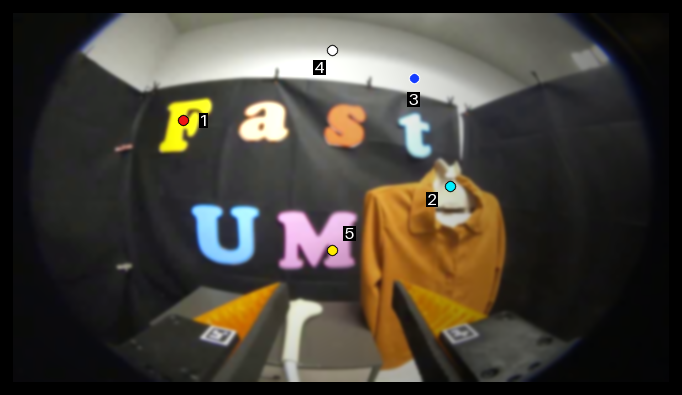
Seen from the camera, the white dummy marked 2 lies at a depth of 0.479 m.
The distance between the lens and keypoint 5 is 0.964 m.
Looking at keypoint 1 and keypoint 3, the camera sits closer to keypoint 1.
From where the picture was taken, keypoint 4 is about 0.995 m away.
